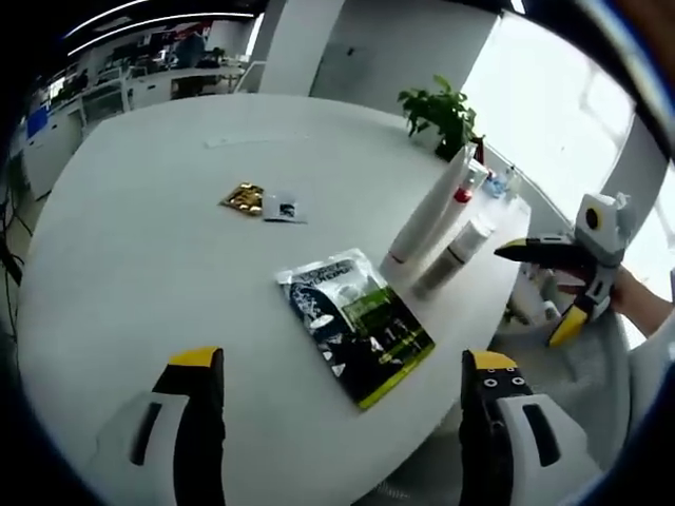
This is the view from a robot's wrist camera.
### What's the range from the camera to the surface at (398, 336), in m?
0.22 metres.

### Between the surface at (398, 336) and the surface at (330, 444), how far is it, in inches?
5 inches.

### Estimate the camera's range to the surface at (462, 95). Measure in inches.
29 inches.

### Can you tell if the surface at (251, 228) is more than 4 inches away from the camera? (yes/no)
Yes.

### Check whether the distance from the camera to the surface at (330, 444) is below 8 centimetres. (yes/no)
No.

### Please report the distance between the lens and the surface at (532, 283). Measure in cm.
122 centimetres.

